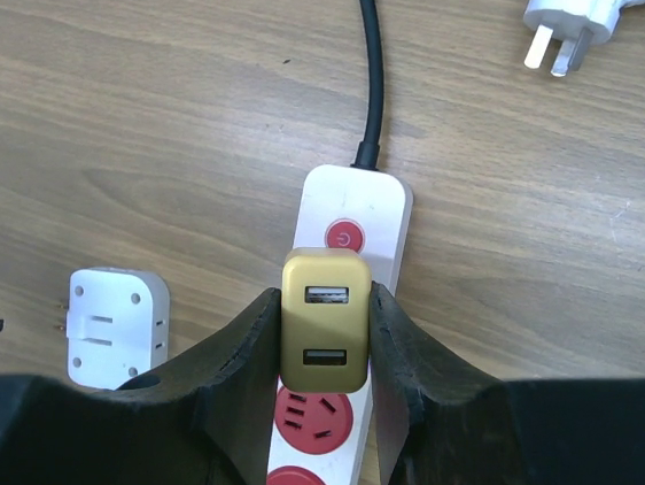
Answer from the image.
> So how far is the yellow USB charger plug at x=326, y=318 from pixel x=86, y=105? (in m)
Approximately 0.217 m
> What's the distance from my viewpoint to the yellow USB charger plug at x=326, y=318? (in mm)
Approximately 128 mm
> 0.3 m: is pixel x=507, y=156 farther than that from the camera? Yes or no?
No
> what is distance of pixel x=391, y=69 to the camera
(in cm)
Approximately 21.5 cm
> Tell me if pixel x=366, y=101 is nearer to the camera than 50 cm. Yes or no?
Yes
